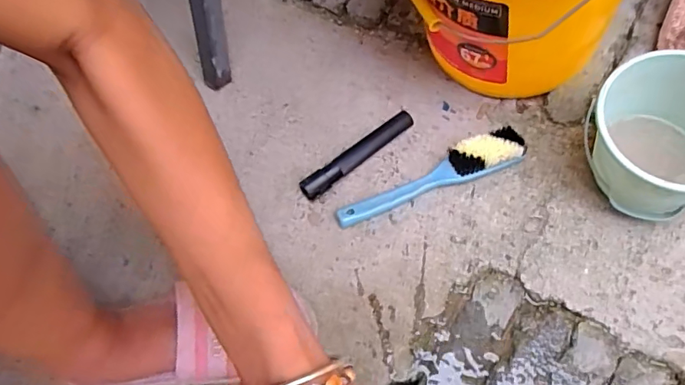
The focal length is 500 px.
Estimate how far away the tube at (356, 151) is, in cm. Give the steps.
Edge pixels: (302, 195), (410, 115)
Actual size ≈ 15.6 cm
Size in pixels = √((410 − 302)² + (195 − 115)²) = 134 px
Depth = focal length × actual size ÷ size in pixels = 500 × 15.6 ÷ 134 = 58.2 cm
